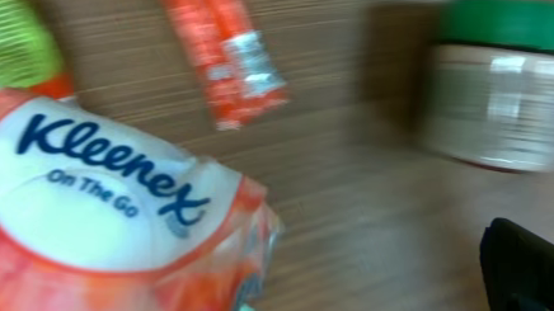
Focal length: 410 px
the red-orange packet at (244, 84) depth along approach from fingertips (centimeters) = 11
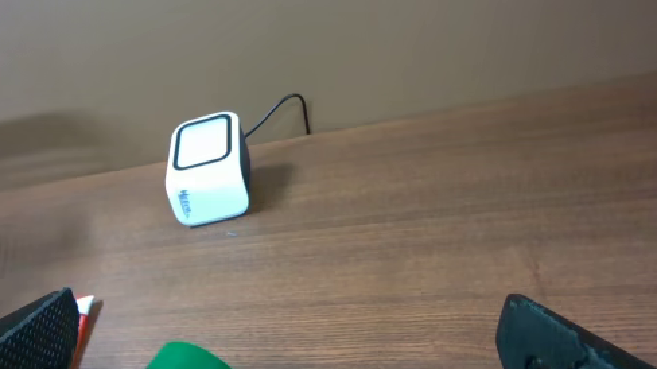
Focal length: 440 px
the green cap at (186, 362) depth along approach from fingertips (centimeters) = 10
